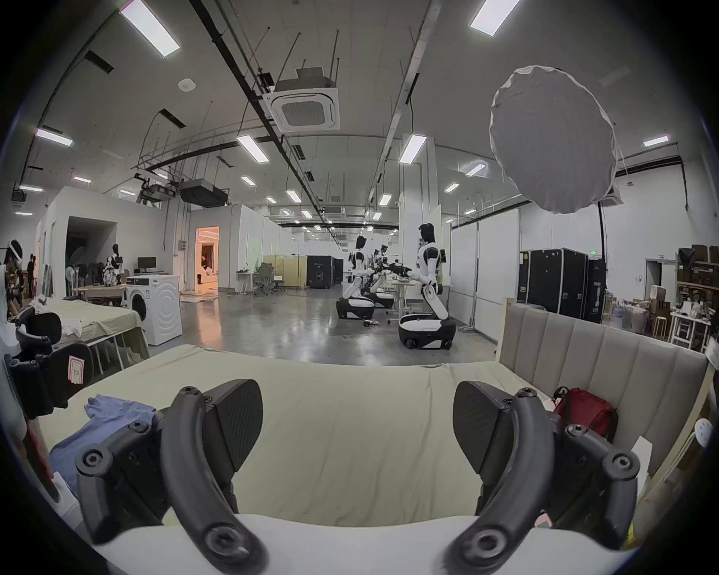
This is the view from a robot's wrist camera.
Measured from the camera, the spot at (200, 240) is 644 cm away.
Seen from the camera, of the spot at (243, 138) and the spot at (317, 183) the further one is the spot at (317, 183).
Of the pair the spot at (327, 275) and the spot at (218, 344), the one farther out is the spot at (327, 275).
The camera is separated from the spot at (193, 165) by 537 cm.
The z-distance from the camera to the spot at (493, 182) is 688 cm.
